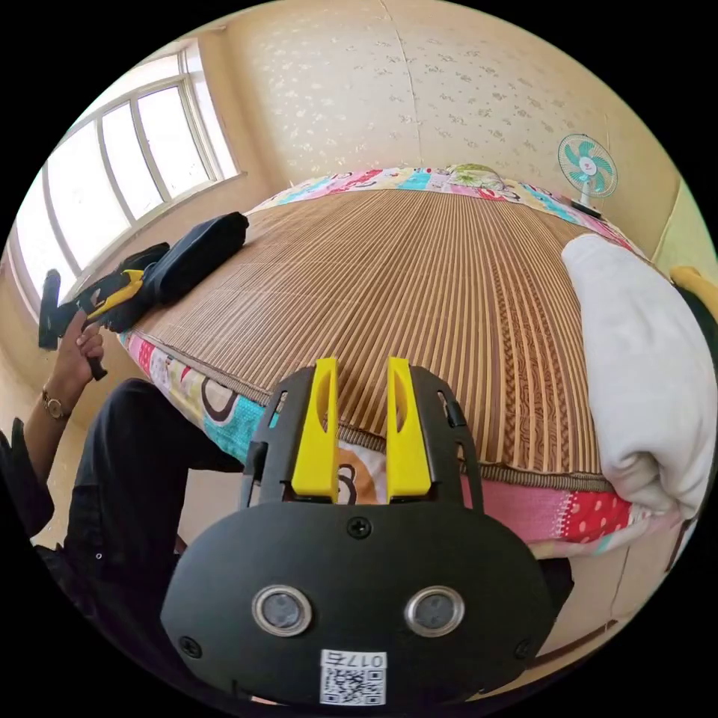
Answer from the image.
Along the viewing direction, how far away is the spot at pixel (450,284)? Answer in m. Approximately 0.238m
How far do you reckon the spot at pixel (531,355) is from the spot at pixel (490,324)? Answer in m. Approximately 0.054m
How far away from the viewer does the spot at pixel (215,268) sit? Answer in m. Approximately 0.409m
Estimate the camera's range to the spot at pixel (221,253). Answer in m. Approximately 0.407m
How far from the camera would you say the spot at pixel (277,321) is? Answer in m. Approximately 0.235m
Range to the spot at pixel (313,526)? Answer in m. Approximately 0.044m
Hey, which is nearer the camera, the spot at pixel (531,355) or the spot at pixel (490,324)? The spot at pixel (531,355)
